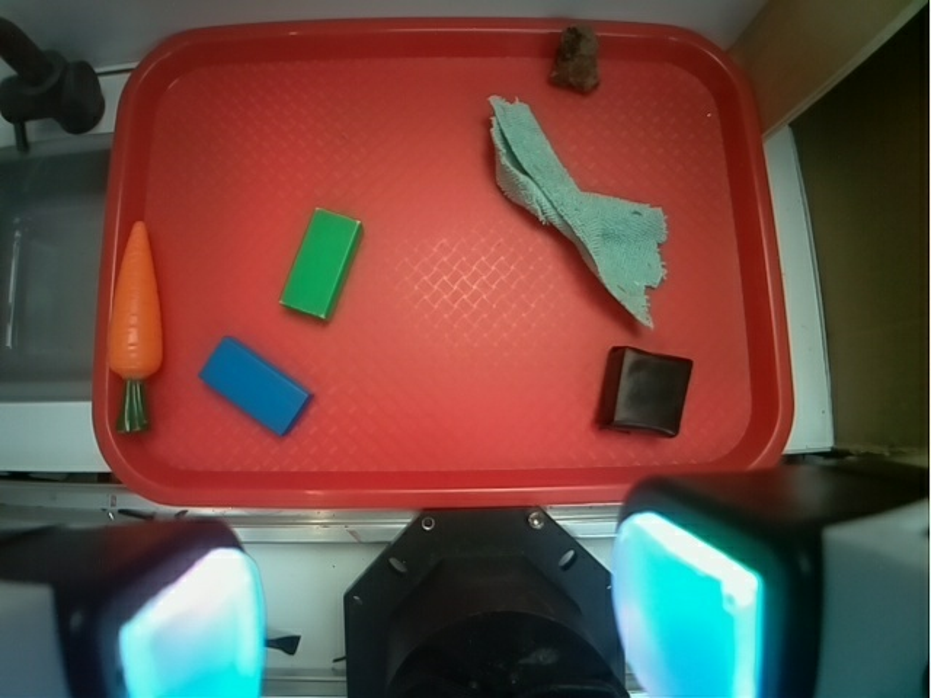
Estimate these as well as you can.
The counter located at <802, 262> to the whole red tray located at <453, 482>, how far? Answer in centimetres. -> about 25.9 centimetres
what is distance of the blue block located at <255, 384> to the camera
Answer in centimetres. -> about 27.2 centimetres
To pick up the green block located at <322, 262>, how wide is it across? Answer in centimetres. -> about 3.0 centimetres
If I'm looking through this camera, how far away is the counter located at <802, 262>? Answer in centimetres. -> about 29.1 centimetres
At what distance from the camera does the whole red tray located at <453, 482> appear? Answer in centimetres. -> about 26.8 centimetres
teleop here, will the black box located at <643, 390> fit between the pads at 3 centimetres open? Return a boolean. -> false
